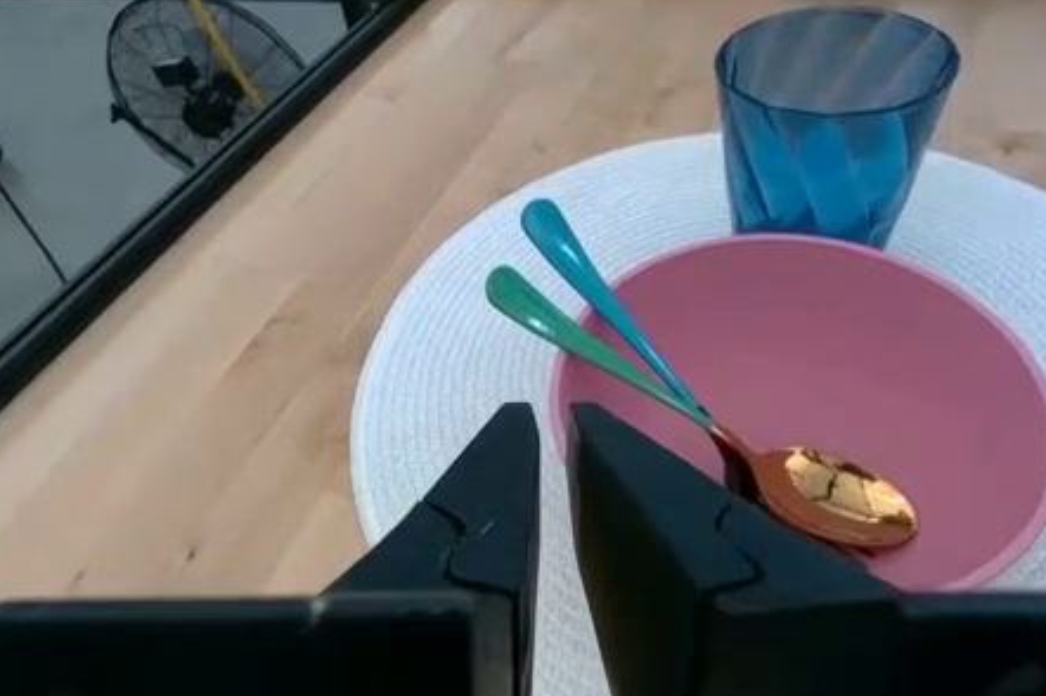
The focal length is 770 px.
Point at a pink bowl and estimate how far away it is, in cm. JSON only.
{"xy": [836, 353], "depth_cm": 28.8}
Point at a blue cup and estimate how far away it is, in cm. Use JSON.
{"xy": [836, 74], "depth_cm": 33.1}
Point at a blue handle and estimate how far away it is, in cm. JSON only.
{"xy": [543, 218], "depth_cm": 28.4}
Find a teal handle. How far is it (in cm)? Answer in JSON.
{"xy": [521, 301], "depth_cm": 26.7}
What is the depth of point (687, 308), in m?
0.30
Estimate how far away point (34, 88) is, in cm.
315.9
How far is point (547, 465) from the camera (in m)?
0.32
